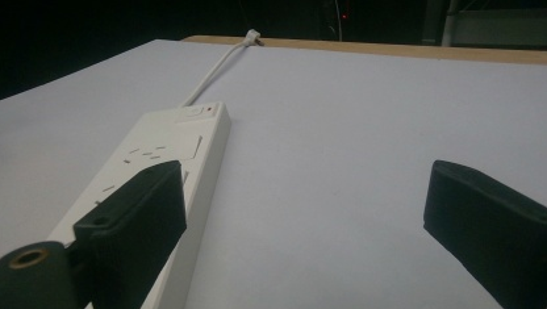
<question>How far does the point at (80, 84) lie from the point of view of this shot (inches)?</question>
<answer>19.3 in</answer>
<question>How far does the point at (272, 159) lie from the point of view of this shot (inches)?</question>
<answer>9.5 in</answer>
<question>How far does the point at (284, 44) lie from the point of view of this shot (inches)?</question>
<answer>20.6 in</answer>
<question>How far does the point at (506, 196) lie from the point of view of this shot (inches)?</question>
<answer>2.7 in</answer>
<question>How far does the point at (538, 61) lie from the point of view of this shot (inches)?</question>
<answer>13.1 in</answer>
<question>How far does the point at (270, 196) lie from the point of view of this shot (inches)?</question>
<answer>8.1 in</answer>
